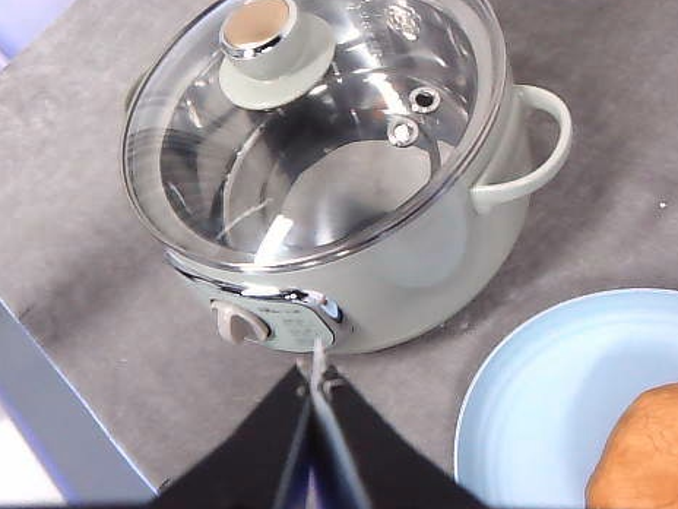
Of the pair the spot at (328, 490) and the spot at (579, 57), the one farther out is the spot at (579, 57).
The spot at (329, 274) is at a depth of 340 millimetres.
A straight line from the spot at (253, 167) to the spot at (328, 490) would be 408 millimetres long.
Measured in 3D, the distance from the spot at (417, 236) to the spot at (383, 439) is 250 millimetres.
